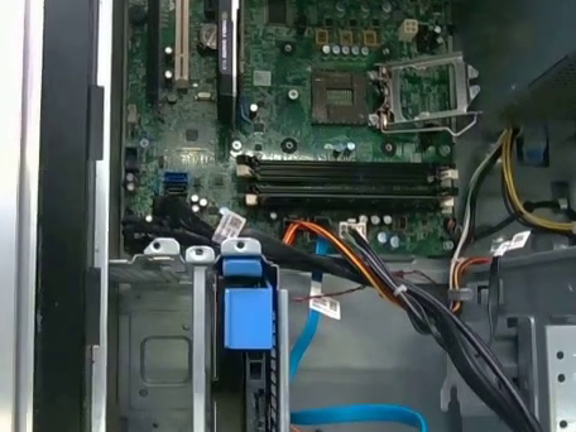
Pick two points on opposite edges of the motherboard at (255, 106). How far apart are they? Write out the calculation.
Actual span ≈ 23.7 cm
Edge pixels: (126, 102), (457, 113)
Apparent span = √((457 - 126)² + (113 - 102)²) = 331 px
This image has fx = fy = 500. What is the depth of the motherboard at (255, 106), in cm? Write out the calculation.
Depth = focal length · actual span / apparent span = 500 · 23.7 / 331 = 35.8 cm
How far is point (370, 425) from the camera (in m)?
0.373
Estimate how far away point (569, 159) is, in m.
0.393
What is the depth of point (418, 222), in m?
0.372
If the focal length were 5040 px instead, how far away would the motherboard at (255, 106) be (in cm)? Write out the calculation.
Depth = focal length · actual span / apparent span = 5040 · 23.7 / 331 = 360.9 cm
